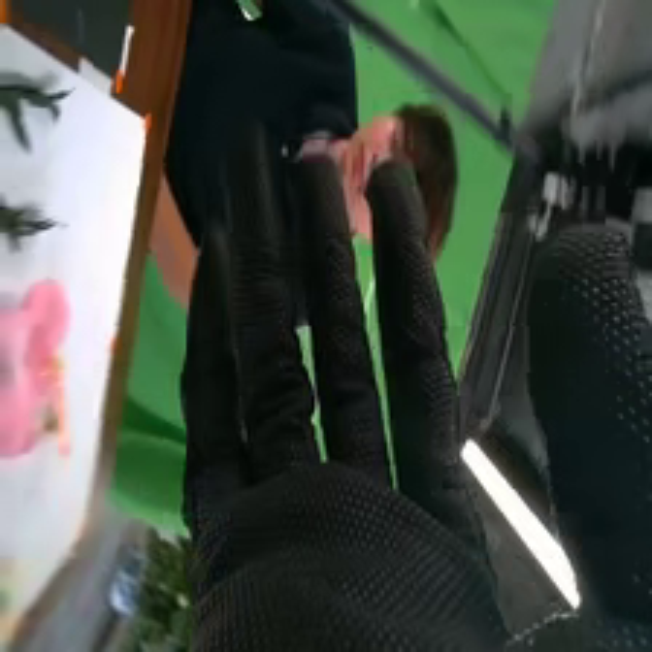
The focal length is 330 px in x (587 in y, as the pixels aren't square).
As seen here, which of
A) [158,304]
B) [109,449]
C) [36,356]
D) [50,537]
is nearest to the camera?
[36,356]

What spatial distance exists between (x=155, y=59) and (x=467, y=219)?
4.785 ft

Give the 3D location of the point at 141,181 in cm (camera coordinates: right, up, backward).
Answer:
(-21.4, 9.1, -37.2)

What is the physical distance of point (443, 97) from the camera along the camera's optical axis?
48.6 cm

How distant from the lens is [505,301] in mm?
2884

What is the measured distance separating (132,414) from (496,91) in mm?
1820

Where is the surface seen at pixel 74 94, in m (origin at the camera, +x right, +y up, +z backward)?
(-0.191, 0.097, -0.244)

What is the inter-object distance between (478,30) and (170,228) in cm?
134.3

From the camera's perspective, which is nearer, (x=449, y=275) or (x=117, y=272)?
(x=117, y=272)

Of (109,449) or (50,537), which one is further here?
(109,449)

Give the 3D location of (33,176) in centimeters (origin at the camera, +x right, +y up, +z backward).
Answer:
(-20.1, 5.7, -22.2)

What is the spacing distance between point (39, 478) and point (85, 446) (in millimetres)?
72

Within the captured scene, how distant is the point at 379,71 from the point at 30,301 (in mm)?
1358

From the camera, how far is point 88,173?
27.9cm

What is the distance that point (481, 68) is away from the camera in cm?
144.7

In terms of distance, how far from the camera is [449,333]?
60.79 inches

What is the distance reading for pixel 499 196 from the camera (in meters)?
1.570

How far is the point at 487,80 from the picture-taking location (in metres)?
1.459

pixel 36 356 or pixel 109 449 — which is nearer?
pixel 36 356

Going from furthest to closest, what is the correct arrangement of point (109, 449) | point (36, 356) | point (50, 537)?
point (109, 449), point (50, 537), point (36, 356)

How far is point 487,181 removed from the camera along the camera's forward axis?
155.5 centimetres

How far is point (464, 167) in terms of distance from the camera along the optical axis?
1.528 m

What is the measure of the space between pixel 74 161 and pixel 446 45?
1484mm
